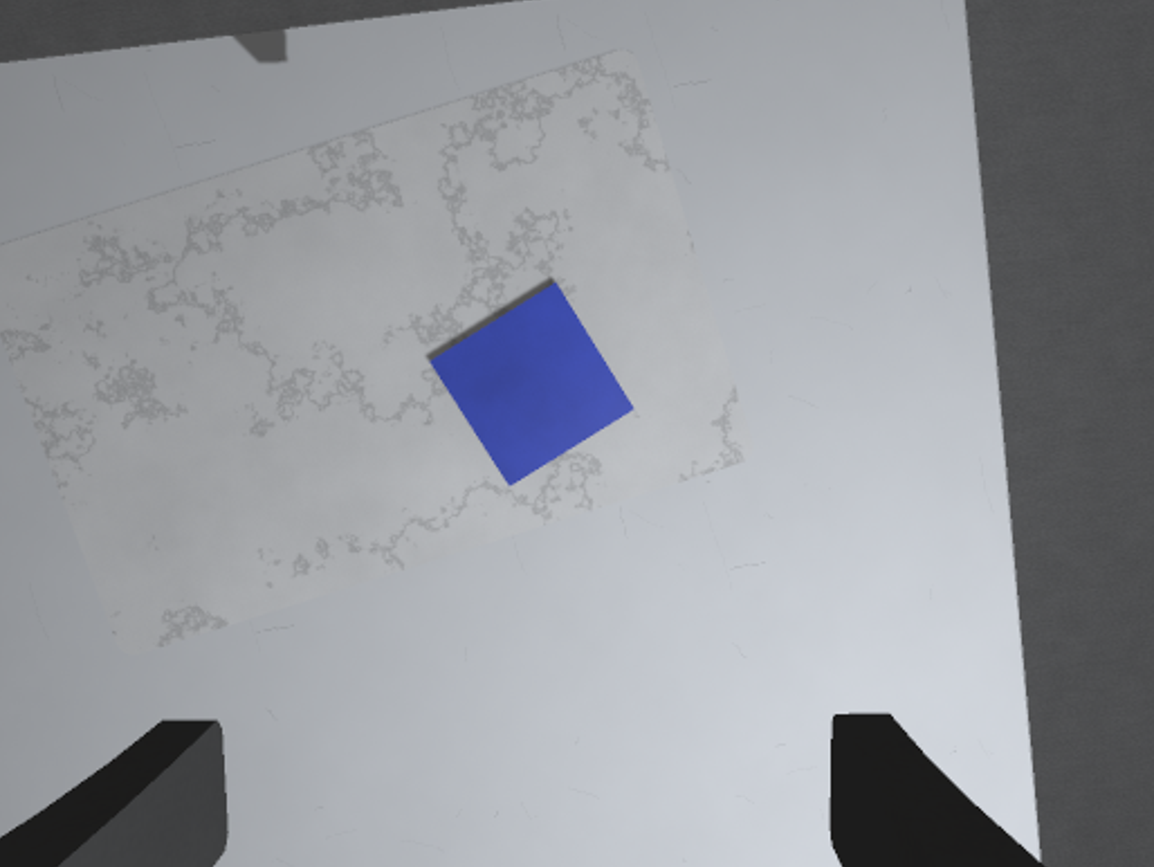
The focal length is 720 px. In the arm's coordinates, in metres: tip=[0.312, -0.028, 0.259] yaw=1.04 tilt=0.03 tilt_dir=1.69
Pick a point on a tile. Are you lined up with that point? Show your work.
Tile: pixel (533, 385)
Going straight down, the gripper lands at: (571, 462)
Gap right in the picture: about -0.019 m
Gap up in the picture: about 0.040 m
Picture right, in the arm's axes = (cos(yaw), sin(yaw)) = (cos(1.04), sin(1.04)) = (0.506, 0.862)
Picture up, in the arm's axes = (-sin(yaw), cos(yaw)) = (-0.862, 0.506)
Move = gap right * picture right + gap up * picture up = -0.019 * (0.506, 0.862) + 0.040 * (-0.862, 0.506) = (-0.044, 0.004) m
New position = tip + move = (0.312, -0.028) + (-0.044, 0.004) = (0.268, -0.024) m
Length of the move = sqrt((-0.044)^2 + 0.004^2) = 0.044 m
Lined up (within 0.02 m)? 0.044 >= 0.02, so no
